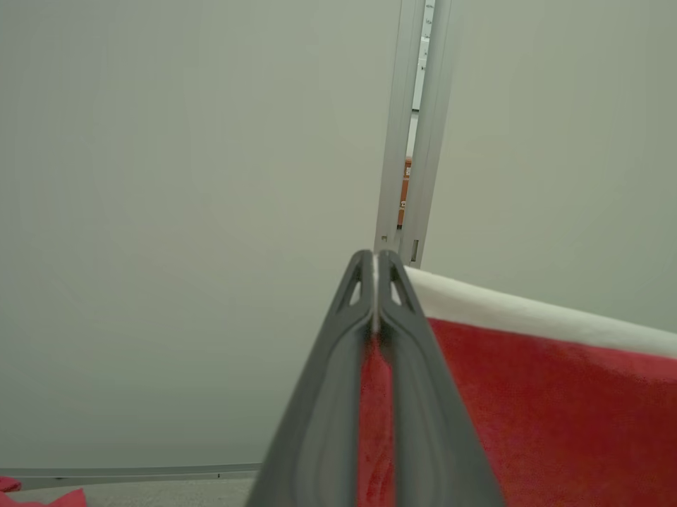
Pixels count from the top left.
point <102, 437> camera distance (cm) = 56.9
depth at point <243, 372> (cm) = 55.1
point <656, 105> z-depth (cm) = 46.2
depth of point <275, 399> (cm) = 56.9
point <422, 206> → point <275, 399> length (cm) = 38.6
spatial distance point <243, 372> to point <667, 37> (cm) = 80.5
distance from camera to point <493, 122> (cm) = 46.0
